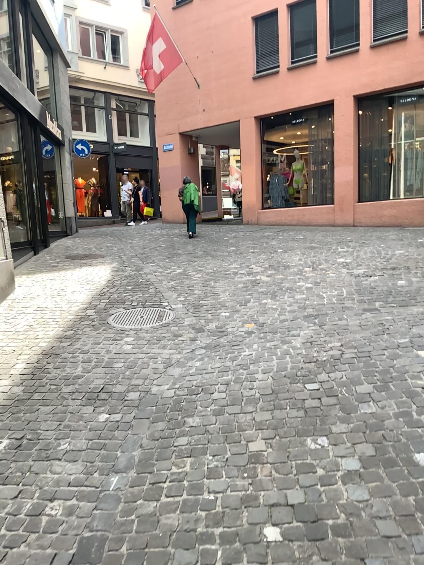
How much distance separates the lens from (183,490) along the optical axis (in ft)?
7.36

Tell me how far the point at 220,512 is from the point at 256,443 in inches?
21.0

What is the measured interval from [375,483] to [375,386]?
93cm

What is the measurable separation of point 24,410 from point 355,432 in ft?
6.90

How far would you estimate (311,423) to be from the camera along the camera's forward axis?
265cm

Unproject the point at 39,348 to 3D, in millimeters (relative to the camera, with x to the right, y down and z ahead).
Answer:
(-1524, 645, 4184)

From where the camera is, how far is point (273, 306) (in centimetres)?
499

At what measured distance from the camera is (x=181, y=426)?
2824 mm

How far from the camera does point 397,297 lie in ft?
15.5

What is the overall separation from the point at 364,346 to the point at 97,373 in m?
2.07

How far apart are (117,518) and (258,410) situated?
108cm

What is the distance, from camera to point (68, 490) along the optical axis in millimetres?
2320

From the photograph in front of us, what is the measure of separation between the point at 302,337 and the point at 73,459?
2.15 metres

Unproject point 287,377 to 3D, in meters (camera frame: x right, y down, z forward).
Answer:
(0.53, 0.70, 3.27)

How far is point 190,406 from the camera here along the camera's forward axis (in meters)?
3.05

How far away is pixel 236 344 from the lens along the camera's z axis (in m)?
4.05

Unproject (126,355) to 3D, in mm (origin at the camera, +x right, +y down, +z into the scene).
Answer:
(-722, 670, 3984)

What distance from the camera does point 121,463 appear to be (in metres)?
2.51
